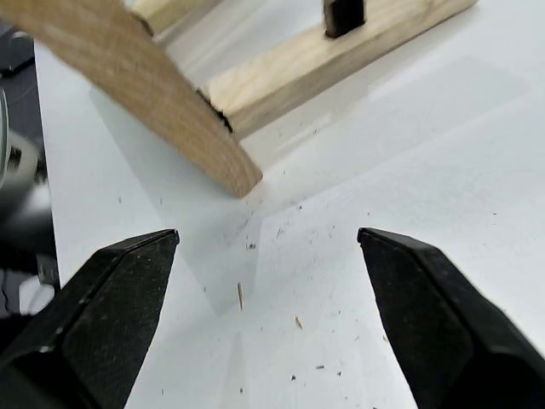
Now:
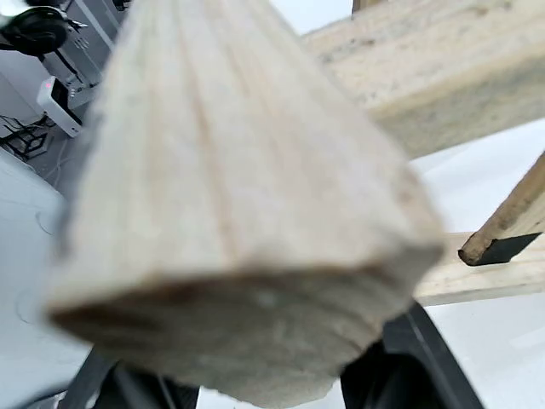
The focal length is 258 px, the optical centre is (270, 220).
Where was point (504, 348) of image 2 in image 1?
[402, 98]
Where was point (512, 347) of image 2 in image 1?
[409, 96]
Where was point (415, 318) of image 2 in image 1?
on the gripper
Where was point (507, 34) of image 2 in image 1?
out of view
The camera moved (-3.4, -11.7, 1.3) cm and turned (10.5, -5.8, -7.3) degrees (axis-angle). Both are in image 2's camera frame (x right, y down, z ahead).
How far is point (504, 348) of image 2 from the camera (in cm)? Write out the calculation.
In image 1: (402, 98)
Lens distortion: small
Without the rotation = (402, 98) rotated by (-10.5, 5.8, 7.3) degrees = (439, 165)
Disparity in y = 165 − 348 = -183 px
Pixels from centre = 165 − 220 = -55 px
Depth = (focal length × move down − pixels from centre × move ahead) / disparity = (258 × (-11.7) − (-55) × 1.3) / (-183) = (-3018.6 − (-71.5)) / (-183) = -2947.1 / (-183) = 16.1 cm
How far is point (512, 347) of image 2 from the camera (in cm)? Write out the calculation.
In image 1: (409, 96)
Lens distortion: small
Without the rotation = (409, 96) rotated by (-10.5, 5.8, 7.3) degrees = (446, 164)
Disparity in y = 164 − 347 = -183 px
Pixels from centre = 164 − 220 = -56 px
Depth = (focal length × move down − pixels from centre × move ahead) / disparity = (258 × (-11.7) − (-56) × 1.3) / (-183) = (-3018.6 − (-72.8)) / (-183) = -2945.8 / (-183) = 16.1 cm
